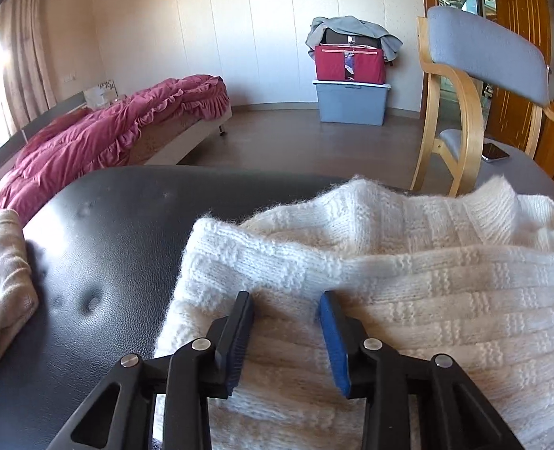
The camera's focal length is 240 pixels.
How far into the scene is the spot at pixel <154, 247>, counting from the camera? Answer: around 7.7 inches
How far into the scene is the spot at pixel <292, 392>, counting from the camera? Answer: around 3.5 inches
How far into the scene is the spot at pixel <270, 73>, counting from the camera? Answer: around 76.0 inches
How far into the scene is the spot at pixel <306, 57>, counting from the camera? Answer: around 69.1 inches
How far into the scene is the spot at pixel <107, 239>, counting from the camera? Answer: around 8.5 inches
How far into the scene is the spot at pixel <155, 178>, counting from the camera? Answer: around 11.5 inches
